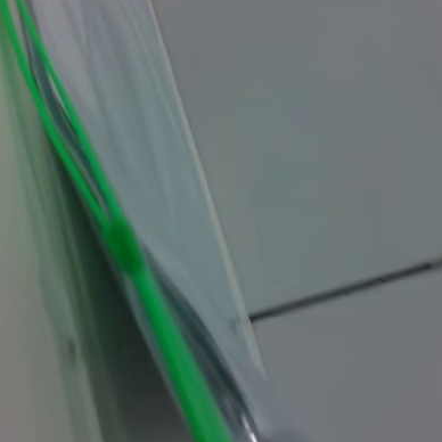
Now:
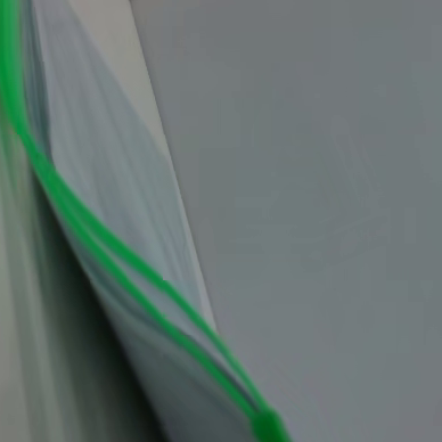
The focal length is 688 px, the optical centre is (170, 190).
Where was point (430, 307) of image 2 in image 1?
[406, 124]
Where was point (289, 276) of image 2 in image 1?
[272, 105]
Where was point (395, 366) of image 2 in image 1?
[372, 181]
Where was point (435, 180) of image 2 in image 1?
[414, 3]
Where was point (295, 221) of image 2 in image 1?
[277, 52]
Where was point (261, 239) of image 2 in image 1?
[244, 72]
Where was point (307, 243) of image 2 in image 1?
[289, 72]
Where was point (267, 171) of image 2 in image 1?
[249, 4]
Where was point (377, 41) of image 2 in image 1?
out of view
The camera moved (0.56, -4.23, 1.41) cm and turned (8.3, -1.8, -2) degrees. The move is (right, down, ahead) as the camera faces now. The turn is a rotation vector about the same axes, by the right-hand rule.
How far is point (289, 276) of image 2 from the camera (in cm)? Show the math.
Match in image 1: (272, 105)
Lens distortion: small
With the camera's turn undone = (272, 105) rotated by (-8.3, 1.8, 2) degrees = (295, 209)
Shift in y = 209 − 276 = -67 px
Pixels from centre = 209 − 190 = 19 px
Depth = (focal length × move down − pixels from centre × move ahead) / shift = (688 × (-4.23) − 19 × 1.41) / (-67) = (-2910.24 − 26.79) / (-67) = -2937.03 / (-67) = 43.8 cm
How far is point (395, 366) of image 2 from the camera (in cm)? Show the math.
Match in image 1: (372, 181)
Lens distortion: small
With the camera's turn undone = (372, 181) rotated by (-8.3, 1.8, 2) degrees = (396, 289)
Shift in y = 289 − 366 = -77 px
Pixels from centre = 289 − 190 = 99 px
Depth = (focal length × move down − pixels from centre × move ahead) / shift = (688 × (-4.23) − 99 × 1.41) / (-77) = (-2910.24 − 139.59) / (-77) = -3049.83 / (-77) = 39.6 cm
